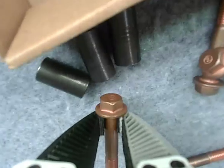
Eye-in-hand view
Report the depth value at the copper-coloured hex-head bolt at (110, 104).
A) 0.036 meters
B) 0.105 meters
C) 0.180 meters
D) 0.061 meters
B) 0.105 meters
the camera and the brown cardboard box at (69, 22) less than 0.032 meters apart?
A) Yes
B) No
B) No
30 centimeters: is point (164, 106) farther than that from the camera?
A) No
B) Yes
A) No
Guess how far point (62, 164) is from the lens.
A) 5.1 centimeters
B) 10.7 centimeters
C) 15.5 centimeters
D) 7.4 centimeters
D) 7.4 centimeters
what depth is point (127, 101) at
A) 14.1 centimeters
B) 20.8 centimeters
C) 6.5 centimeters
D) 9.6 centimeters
A) 14.1 centimeters
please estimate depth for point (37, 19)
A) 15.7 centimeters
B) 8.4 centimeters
B) 8.4 centimeters
